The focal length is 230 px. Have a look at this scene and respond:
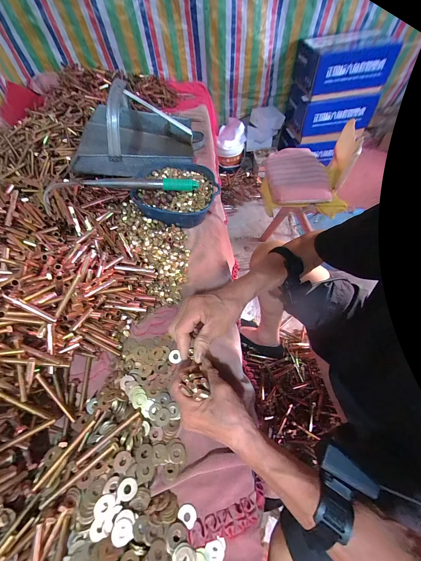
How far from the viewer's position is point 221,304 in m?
0.337

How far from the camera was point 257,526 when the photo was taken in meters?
0.308

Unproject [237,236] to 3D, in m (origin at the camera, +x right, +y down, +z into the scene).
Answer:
(0.152, -0.247, 1.255)

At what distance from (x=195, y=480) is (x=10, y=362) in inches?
13.24

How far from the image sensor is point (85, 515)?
293mm

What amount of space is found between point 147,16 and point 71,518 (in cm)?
176.4

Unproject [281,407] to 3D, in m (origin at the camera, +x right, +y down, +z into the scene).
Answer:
(0.238, 0.424, 0.756)

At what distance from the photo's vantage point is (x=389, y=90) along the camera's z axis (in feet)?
4.887

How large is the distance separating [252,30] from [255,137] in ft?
1.697

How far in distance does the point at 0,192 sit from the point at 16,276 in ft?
0.856

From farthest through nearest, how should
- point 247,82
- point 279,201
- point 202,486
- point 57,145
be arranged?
1. point 247,82
2. point 279,201
3. point 57,145
4. point 202,486

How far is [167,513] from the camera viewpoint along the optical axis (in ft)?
1.019

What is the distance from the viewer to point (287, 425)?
72.1 centimetres

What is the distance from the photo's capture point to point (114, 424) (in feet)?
1.159

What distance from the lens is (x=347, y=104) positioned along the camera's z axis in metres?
1.269

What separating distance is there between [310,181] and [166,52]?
3.245ft

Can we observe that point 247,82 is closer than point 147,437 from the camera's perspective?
No

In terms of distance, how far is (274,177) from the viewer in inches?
39.84

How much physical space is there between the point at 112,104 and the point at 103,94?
1.837ft

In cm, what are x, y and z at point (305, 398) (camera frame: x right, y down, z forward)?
(31.6, 39.0, 74.8)

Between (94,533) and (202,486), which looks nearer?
(94,533)

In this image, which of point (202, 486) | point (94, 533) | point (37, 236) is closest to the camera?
point (94, 533)

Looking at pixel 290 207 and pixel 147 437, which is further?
pixel 290 207
